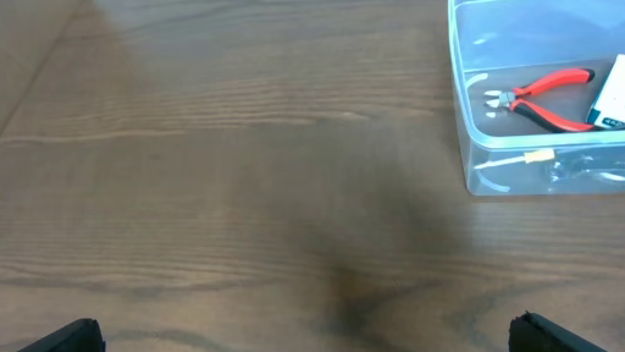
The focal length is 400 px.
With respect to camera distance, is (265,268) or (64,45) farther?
(64,45)

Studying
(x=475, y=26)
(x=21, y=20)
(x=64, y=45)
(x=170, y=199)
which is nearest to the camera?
(x=475, y=26)

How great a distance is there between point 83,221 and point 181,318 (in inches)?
6.98

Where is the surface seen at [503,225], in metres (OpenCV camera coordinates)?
(0.167, 0.043, 0.341)

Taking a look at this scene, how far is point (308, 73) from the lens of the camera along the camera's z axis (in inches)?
19.36

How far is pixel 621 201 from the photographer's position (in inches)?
13.06

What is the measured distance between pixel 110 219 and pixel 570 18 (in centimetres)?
51.6

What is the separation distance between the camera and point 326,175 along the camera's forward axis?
40.7cm

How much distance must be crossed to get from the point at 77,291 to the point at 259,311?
0.196 meters

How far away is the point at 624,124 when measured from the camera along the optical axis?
0.347 metres

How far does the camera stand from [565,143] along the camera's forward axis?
0.269m

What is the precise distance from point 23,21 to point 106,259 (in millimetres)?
433

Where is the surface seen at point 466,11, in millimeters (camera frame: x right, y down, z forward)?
(148, -157, 381)

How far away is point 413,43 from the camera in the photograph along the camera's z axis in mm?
483

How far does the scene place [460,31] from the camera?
1.318ft

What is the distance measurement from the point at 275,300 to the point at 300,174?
0.132 metres

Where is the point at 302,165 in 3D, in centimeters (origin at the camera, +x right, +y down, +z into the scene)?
(-1.1, -1.1, 42.0)

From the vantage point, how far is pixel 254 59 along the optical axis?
0.527 m

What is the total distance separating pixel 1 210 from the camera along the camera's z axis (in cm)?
47.6

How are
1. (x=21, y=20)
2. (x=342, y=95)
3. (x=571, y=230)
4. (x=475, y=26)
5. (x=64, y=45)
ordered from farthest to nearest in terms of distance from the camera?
(x=64, y=45), (x=21, y=20), (x=342, y=95), (x=475, y=26), (x=571, y=230)

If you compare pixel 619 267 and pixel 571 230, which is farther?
pixel 571 230

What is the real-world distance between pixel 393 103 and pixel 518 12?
0.475 feet

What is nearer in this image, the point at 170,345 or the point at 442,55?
the point at 170,345
